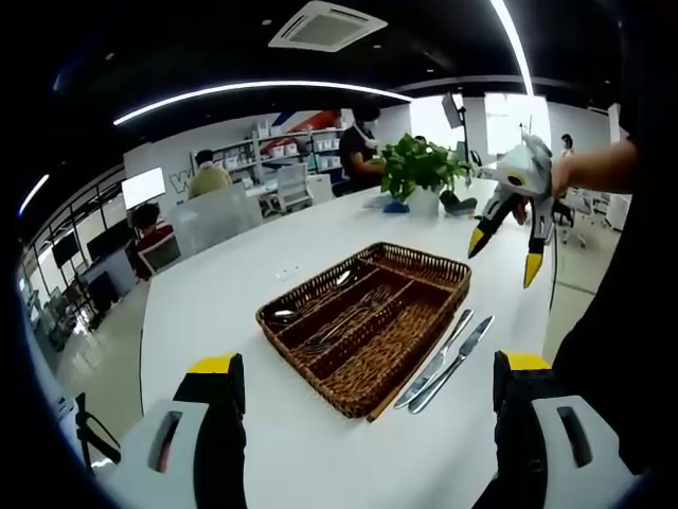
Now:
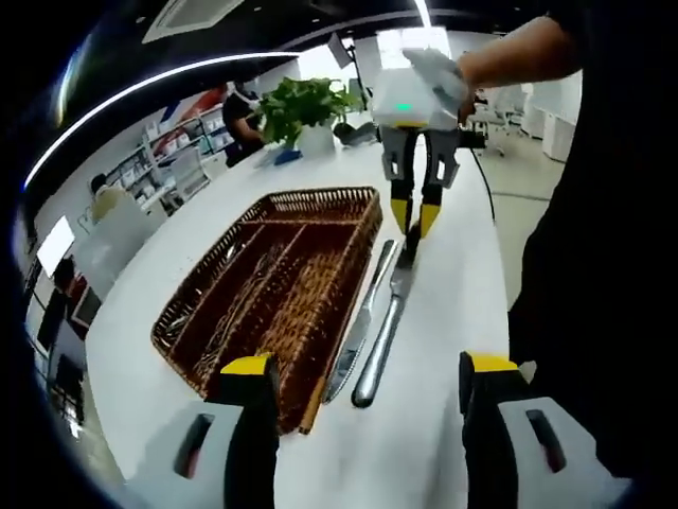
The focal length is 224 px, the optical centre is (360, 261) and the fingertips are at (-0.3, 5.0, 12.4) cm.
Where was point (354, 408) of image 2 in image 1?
[410, 413]
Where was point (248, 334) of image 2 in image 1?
[351, 343]
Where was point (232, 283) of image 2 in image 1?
[342, 303]
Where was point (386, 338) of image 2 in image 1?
[447, 375]
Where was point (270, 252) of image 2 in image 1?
[377, 291]
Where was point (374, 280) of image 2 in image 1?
[451, 335]
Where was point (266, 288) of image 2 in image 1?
[375, 317]
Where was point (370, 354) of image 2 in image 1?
[433, 382]
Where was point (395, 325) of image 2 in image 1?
[455, 369]
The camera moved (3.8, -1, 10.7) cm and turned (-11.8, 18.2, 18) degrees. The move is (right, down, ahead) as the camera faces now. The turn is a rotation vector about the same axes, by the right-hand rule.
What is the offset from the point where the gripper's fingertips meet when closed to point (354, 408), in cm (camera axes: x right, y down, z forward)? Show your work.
Match in image 1: (410, 413)
Lens distortion: noticeable, but triangulation still works here
Without the rotation = (410, 413) rotated by (11.8, -18.2, -18) degrees = (369, 340)
Disparity in y = 340 - 408 = -68 px
Pixels from centre = 340 - 261 = 79 px
Depth = (focal length * move down - pixels from centre * move ahead) / disparity = (224 * (-1) - 79 * 10.7) / (-68) = (-224 - 845.3) / (-68) = -1069.3 / (-68) = 15.7 cm
Right of the camera ≈ -0.5 cm
Down from the camera ≈ 12.2 cm
From the fingertips = (right, down, depth) - fingertips = (-0.5, 12.2, 15.7) - (-0.3, 5.0, 12.4) = (-0.2, 7.2, 3.3) cm
Between the fingers? no
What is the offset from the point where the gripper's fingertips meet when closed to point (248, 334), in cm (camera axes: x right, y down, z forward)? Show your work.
Match in image 1: (351, 343)
Lens distortion: too large to triangulate
Estimated depth ≈ 21.7 cm
Right of the camera ≈ -12.4 cm
Down from the camera ≈ 8.1 cm
From the fingertips = (right, down, depth) - fingertips = (-12.4, 8.1, 21.7) - (-0.3, 5.0, 12.4) = (-12.1, 3.1, 9.3) cm
Between the fingers? no
